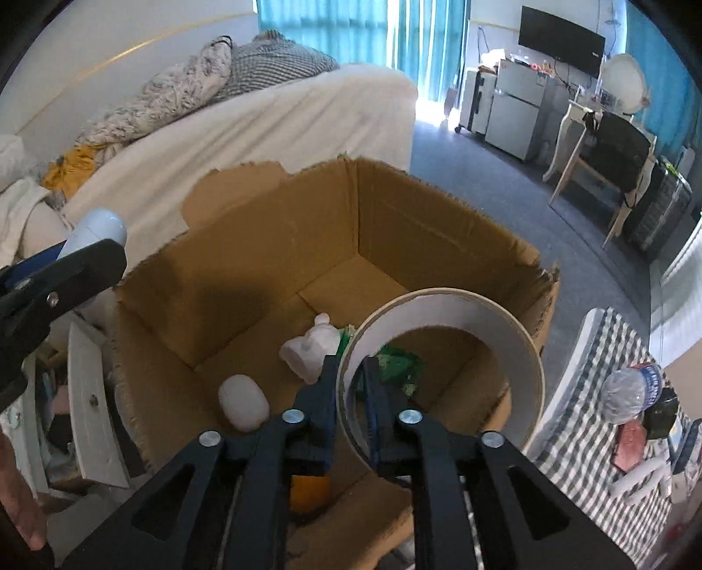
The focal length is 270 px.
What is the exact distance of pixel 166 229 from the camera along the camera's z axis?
0.70 metres

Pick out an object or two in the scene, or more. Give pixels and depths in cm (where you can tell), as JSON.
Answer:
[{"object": "black-and-white checked cloth", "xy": [588, 421]}, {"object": "clear crinkled bottle", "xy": [630, 393]}, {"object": "tape roll", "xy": [443, 347], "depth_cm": 28.8}]

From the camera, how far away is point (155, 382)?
15.9 centimetres

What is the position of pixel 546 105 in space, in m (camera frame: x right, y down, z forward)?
(1.514, -1.464, 1.283)

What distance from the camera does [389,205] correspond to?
10.88 inches

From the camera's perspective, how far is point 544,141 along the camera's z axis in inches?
63.33

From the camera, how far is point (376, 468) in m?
0.07

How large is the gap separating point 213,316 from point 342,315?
5.80 inches

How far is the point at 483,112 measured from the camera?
1670 millimetres

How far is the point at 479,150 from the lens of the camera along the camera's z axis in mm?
1746

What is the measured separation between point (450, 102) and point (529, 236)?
6.329ft

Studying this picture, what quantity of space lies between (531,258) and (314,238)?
22.9 centimetres

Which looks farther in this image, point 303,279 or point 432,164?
point 432,164

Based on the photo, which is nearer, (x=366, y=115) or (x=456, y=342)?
(x=456, y=342)

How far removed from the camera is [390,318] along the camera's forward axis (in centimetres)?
11.8

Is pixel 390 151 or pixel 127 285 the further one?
pixel 390 151

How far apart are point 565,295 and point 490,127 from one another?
5.292 feet

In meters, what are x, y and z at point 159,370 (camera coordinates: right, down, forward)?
(-0.161, 0.064, 0.178)
